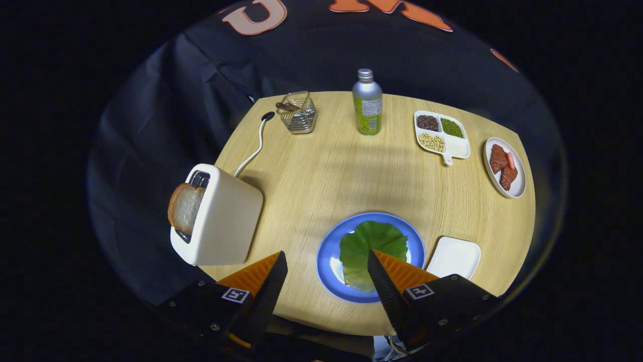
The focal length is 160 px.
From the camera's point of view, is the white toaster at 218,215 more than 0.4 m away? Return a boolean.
False
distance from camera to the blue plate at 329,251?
0.297 m
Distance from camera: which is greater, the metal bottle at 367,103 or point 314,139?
Point 314,139
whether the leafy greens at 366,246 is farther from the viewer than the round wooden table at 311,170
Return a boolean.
False
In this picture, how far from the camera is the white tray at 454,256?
0.234 m
